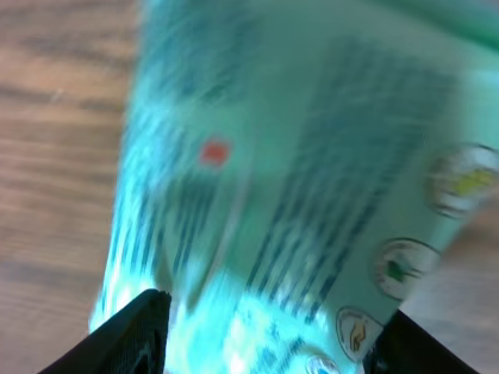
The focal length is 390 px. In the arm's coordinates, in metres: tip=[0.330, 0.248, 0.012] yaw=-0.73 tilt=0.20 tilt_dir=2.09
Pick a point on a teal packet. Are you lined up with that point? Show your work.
Teal packet: at (344, 92)
Going straight down, the gripper lands at: (277, 268)
Offset right in the picture ≈ 0.016 m
Offset up in the picture ≈ 0.052 m
Picture right, in the arm's axes = (cos(yaw), sin(yaw)) = (cos(-0.73), sin(-0.73)) = (0.745, -0.667)
Picture up, in the arm's axes = (-sin(yaw), cos(yaw)) = (0.667, 0.745)
Move = offset right · picture right + offset up · picture up = 0.016 · (0.745, -0.667) + 0.052 · (0.667, 0.745) = (0.047, 0.028) m
Target = tip + move = (0.330, 0.248) + (0.047, 0.028) = (0.377, 0.276) m
Distance to move = √(0.047² + 0.028²) = 0.055 m
Lined up (within 0.02 m)? 0.055 ≥ 0.02, so no
